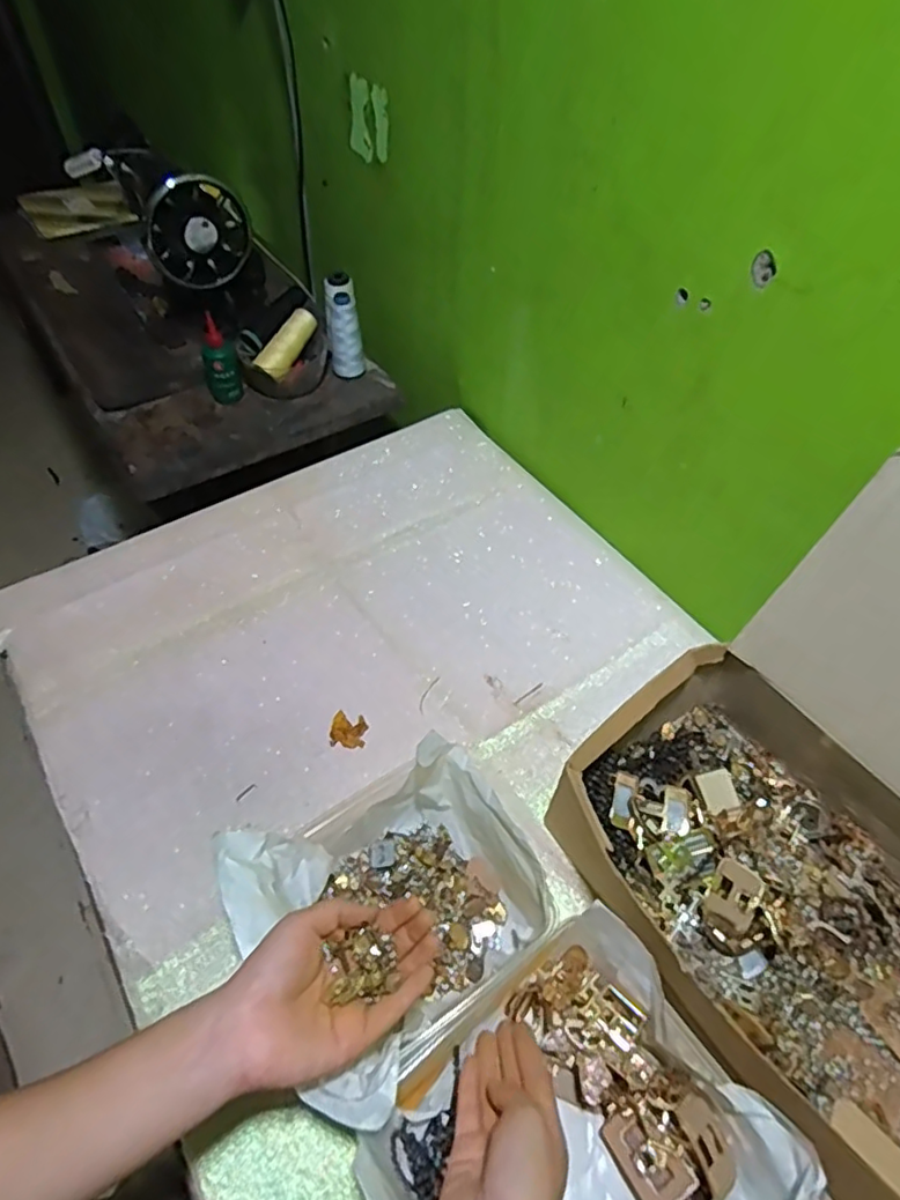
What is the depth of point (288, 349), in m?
0.911
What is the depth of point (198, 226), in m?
0.858
